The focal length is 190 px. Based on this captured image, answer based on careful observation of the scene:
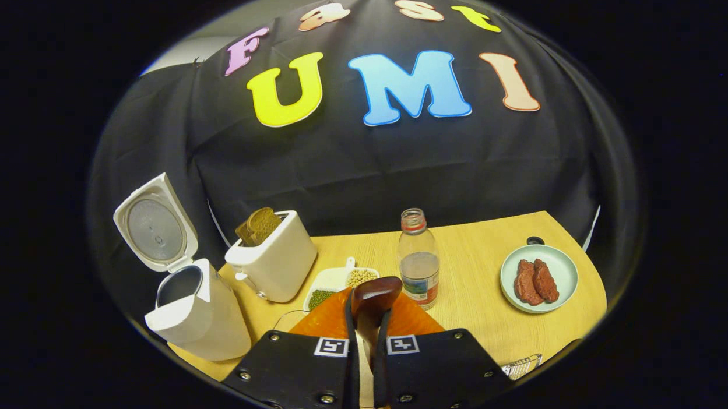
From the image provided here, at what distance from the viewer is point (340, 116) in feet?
1.787

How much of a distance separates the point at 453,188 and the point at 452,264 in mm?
304

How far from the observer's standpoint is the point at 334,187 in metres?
0.648

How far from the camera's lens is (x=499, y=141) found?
0.467m

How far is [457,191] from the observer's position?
575 millimetres

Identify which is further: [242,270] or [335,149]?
[335,149]

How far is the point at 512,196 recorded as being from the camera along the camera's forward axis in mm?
529

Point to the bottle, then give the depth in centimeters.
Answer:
[419,263], 23.9 centimeters

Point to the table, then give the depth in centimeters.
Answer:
(486, 274), 31.9 centimeters

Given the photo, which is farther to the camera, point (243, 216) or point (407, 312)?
point (243, 216)

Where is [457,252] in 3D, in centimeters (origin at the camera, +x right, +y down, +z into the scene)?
(23.3, 13.5, 41.5)

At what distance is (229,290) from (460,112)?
2.826ft

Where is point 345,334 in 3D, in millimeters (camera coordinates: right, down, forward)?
(-9, 75, 74)

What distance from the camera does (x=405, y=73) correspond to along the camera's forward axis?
0.450 metres

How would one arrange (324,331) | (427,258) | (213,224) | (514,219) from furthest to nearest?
(213,224) > (514,219) > (427,258) > (324,331)

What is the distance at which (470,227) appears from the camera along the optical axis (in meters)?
0.493

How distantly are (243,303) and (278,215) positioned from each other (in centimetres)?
30.8

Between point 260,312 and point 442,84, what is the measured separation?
0.891 m

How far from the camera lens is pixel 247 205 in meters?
0.731
